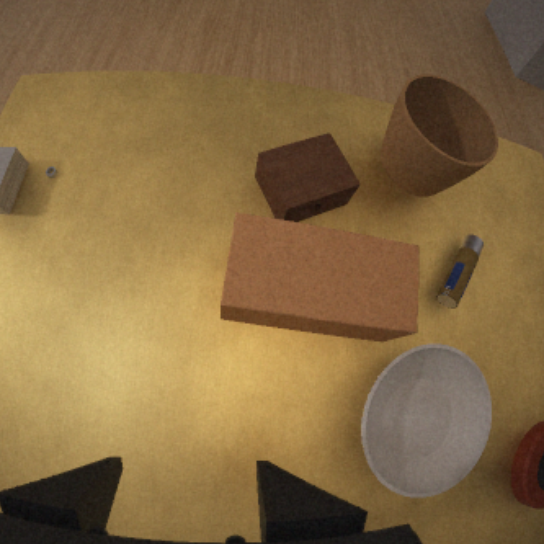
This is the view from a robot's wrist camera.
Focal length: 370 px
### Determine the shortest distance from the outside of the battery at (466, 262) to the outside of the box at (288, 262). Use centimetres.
4.7 cm

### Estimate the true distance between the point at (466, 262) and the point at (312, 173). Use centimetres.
15.6 cm

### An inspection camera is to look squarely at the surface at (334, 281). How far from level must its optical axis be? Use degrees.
90°

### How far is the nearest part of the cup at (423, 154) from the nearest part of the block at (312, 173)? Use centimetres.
4.7 cm

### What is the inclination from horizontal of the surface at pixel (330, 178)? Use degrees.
0°

